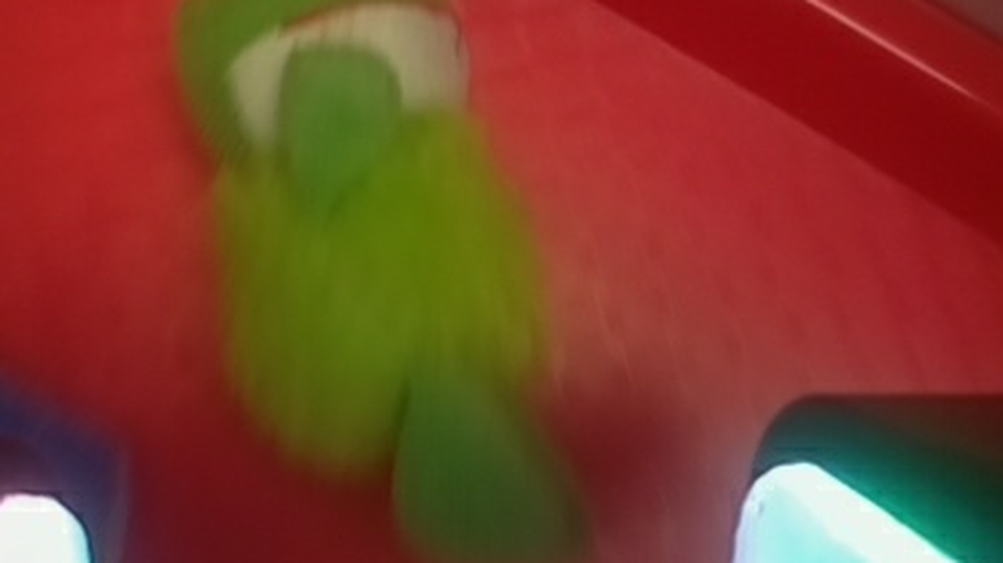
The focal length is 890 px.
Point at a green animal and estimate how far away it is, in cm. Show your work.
Location: (384, 278)
Endpoints: (225, 290), (530, 234)
Apparent size = sqrt((530 - 225)^2 + (290 - 234)^2) = 310 px
Actual size: about 3.3 cm
Depth = focal length * actual size / apparent size = 890 * 3.3 / 310 = 9.5 cm
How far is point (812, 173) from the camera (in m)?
0.129
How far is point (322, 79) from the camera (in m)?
0.091
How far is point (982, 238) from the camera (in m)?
0.128
